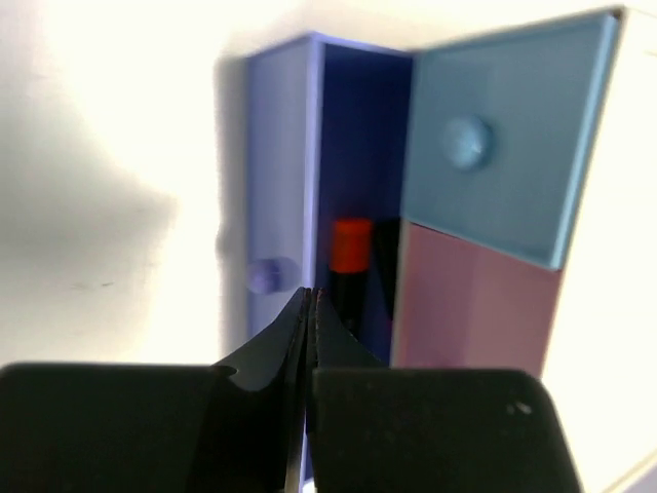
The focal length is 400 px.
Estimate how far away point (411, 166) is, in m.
0.179
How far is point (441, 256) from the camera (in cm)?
17.4
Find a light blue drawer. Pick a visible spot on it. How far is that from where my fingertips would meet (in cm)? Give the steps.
Where the fingertips would meet: pixel (311, 297), depth: about 14.9 cm
Light blue drawer: pixel (505, 103), depth: about 13.7 cm
Ahead = object depth - fingertip depth = 13.7 - 14.9 = -1.2 cm
Right of the fingertips: about 6.7 cm
Down from the fingertips: about -6.8 cm
Total distance = sqrt(ahead^2 + right^2 + down^2) = sqrt((-1.2)^2 + 6.7^2 + (-6.8)^2) = 9.6 cm
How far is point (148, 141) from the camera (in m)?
0.200
